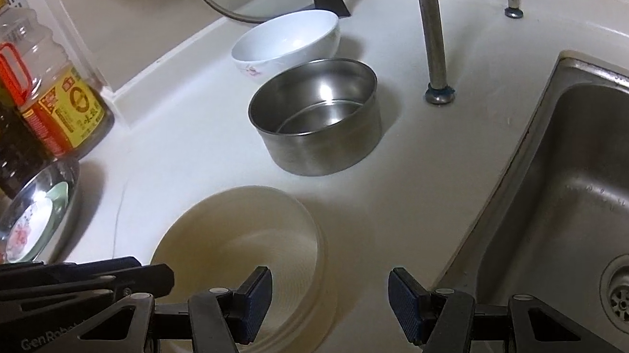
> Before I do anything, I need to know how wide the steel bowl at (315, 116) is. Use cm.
about 9.5 cm
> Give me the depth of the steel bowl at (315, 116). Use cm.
about 35.0 cm
